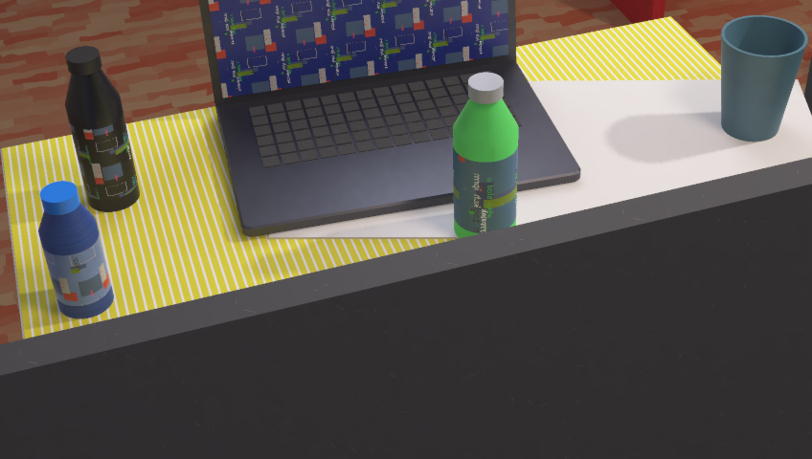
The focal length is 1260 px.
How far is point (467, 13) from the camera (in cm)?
133.0
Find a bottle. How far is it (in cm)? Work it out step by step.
Location: (74, 252)
Edges: (45, 256), (101, 242)
Size in the image = √((101 − 45)² + (256 − 242)²) = 58 px
Real size ≈ 4.7 cm
Distance from the camera = focal length × real size ÷ size in the image = 1260 × 4.7 ÷ 58 = 102.1 cm
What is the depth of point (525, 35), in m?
3.11
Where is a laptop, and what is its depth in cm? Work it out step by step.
Location: (361, 104)
Edges: (218, 119), (519, 68)
Size in the image = √((519 − 218)² + (119 − 68)²) = 305 px
Real size ≈ 32.8 cm
Distance from the camera = focal length × real size ÷ size in the image = 1260 × 32.8 ÷ 305 = 135.5 cm
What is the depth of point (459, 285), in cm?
59.0
